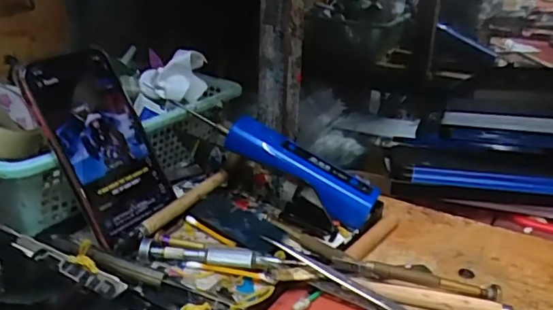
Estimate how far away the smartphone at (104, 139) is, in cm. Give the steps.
Edge pixels: (33, 61), (131, 253)
Actual size parallel to the image plane ≈ 15.0 cm
Apparent size = √((131 − 33)² + (253 − 61)²) = 216 px
Focal length ≈ 540 px
Depth = focal length × actual size ÷ apparent size = 540 × 15.0 ÷ 216 = 37.5 cm
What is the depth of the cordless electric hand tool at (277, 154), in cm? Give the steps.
Edge pixels: (171, 101), (370, 214)
Actual size parallel to the image plane ≈ 19.0 cm
Apparent size = √((370 − 171)² + (214 − 101)²) = 229 px
Depth = focal length × actual size ÷ apparent size = 540 × 19.0 ÷ 229 = 44.8 cm
